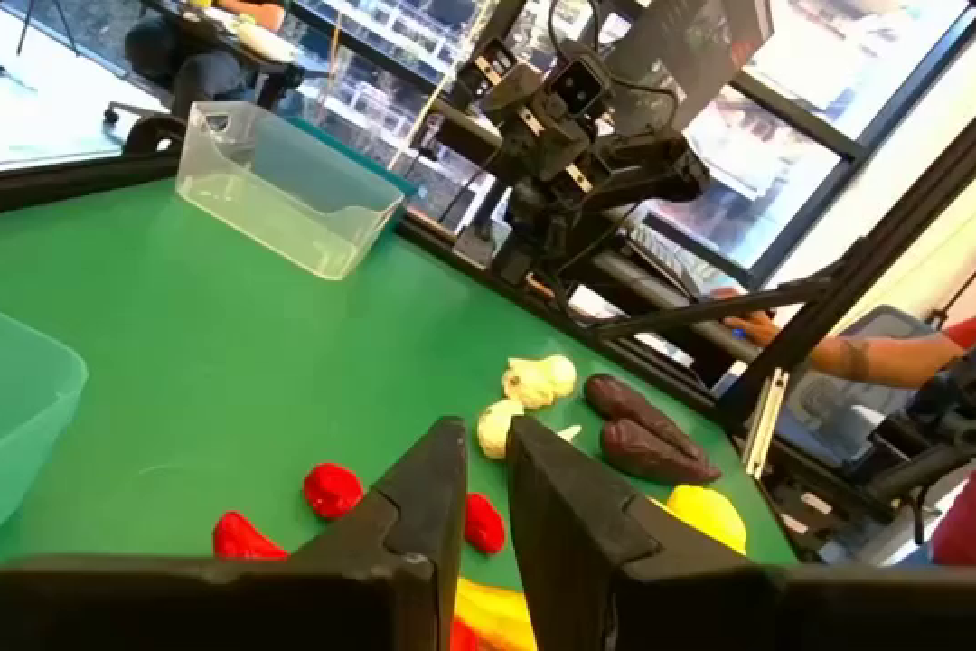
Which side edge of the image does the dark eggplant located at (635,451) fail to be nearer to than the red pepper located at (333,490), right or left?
left
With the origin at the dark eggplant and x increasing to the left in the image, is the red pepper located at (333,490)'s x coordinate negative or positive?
positive
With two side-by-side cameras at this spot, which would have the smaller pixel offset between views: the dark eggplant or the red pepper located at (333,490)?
the dark eggplant
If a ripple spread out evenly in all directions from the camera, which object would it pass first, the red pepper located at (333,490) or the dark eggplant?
the red pepper
